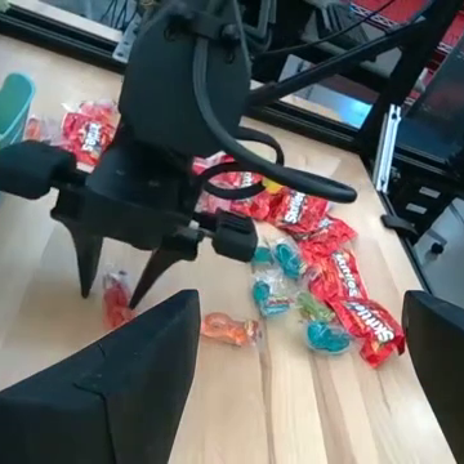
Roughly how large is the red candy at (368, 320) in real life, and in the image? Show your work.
Physical size: about 6.4 cm
Endpoints: (355, 299), (390, 355)
Apparent size = sqrt((390 - 355)^2 + (355 - 299)^2) = 66 px
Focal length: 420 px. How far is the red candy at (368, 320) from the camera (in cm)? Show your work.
Distance = focal length * physical size / apparent size = 420 * 6.4 / 66 = 40.7 cm
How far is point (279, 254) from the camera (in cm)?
45.2
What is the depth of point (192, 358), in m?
0.100
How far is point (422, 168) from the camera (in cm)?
79.0
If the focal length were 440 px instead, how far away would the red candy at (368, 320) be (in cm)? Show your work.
Distance = focal length * physical size / apparent size = 440 * 6.4 / 66 = 42.7 cm
